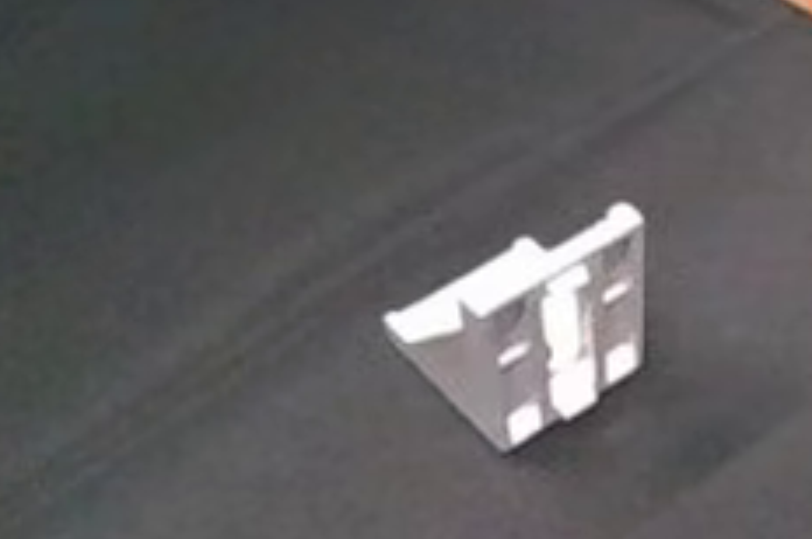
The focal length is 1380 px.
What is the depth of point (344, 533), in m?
0.248
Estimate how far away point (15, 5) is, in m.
0.351
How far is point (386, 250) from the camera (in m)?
0.292
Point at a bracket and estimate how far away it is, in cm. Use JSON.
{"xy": [526, 337], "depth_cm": 23.6}
